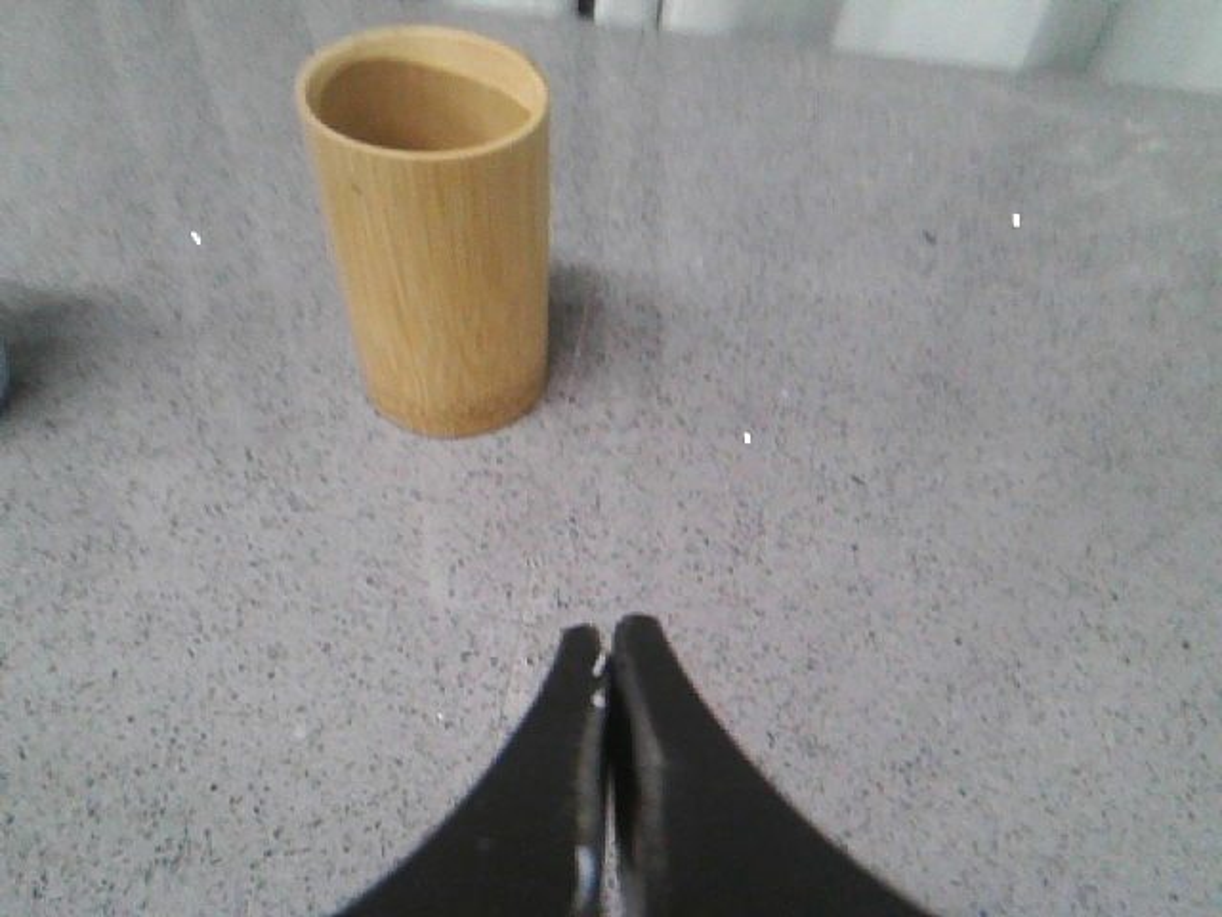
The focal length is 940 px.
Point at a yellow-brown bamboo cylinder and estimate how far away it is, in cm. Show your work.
Position in the image: (422, 115)
Edge pixels: (332, 253), (548, 202)
Size in the image = √((548 - 332)² + (253 - 202)²) = 222 px
Real size ≈ 7.5 cm
Depth = focal length · real size / size in the image = 940 · 7.5 / 222 = 31.8 cm
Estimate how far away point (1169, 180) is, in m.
0.542
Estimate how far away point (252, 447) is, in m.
0.371
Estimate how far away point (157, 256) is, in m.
0.444
